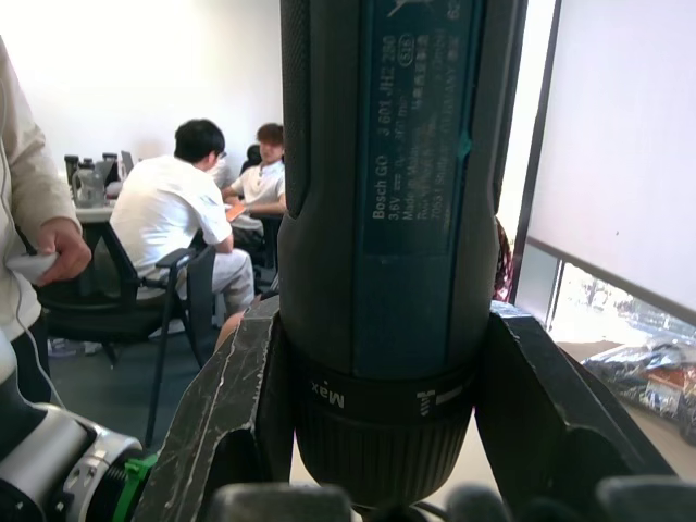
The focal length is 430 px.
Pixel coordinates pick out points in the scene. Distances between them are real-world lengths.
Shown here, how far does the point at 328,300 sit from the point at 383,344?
0.011 m

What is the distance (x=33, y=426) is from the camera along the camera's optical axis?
27.2cm

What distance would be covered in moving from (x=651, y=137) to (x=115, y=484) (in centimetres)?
113.8

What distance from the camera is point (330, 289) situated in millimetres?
67

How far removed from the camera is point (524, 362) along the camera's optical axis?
66mm

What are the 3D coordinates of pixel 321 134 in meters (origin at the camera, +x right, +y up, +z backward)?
(-0.004, 0.018, -0.061)

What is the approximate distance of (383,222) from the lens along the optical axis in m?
0.062

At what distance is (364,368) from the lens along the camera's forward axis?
0.227ft

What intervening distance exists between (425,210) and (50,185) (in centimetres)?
93.8

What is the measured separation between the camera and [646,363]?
571mm

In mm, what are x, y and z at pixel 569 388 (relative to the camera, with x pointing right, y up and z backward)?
(32, -19, -61)

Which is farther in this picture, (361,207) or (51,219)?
(51,219)

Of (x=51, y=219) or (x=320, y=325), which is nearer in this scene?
(x=320, y=325)

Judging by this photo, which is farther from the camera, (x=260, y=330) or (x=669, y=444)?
(x=669, y=444)

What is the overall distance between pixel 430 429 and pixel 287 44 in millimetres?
68

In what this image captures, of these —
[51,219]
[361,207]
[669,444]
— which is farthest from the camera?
[51,219]

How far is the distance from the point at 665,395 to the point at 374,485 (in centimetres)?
61.5

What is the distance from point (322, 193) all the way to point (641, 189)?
1.144m

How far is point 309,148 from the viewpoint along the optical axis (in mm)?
63

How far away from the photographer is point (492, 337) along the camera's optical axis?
7.8cm

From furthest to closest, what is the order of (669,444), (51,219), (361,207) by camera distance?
(51,219) > (669,444) > (361,207)

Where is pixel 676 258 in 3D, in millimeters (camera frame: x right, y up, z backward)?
(667, -3, -863)

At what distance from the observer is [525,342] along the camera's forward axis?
7.0 centimetres
